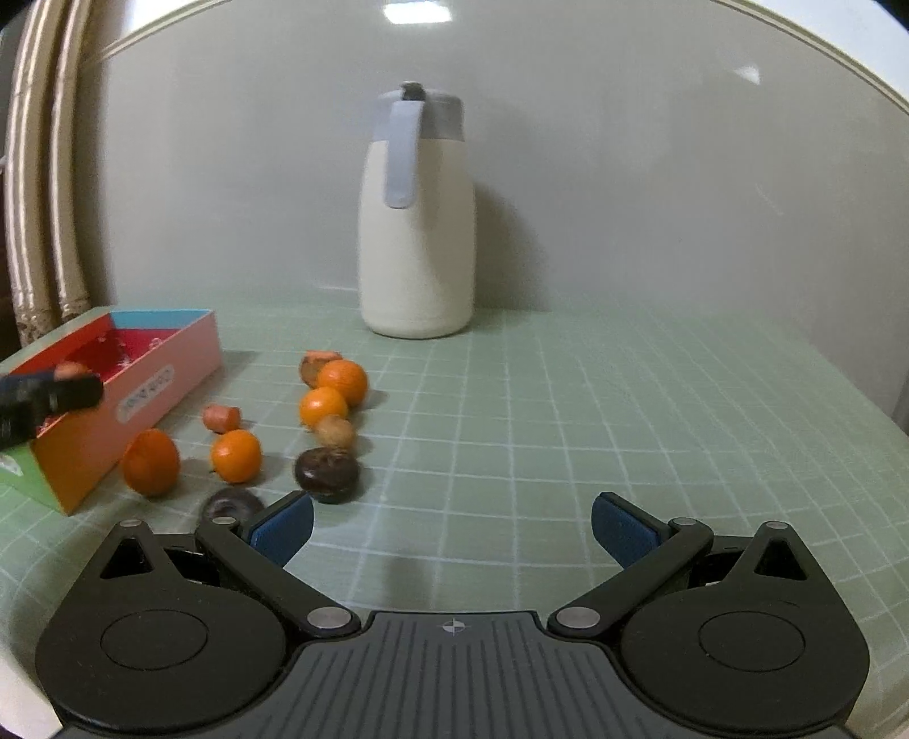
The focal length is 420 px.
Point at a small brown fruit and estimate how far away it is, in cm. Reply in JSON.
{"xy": [336, 432], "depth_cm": 25.3}
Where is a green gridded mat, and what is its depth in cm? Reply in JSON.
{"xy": [625, 427], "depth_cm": 30.2}
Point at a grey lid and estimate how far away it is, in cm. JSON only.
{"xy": [443, 117], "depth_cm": 35.1}
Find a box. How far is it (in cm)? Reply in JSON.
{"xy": [171, 376], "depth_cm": 29.9}
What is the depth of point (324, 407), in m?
0.272
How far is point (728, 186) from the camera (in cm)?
44.7
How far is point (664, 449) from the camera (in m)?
0.277
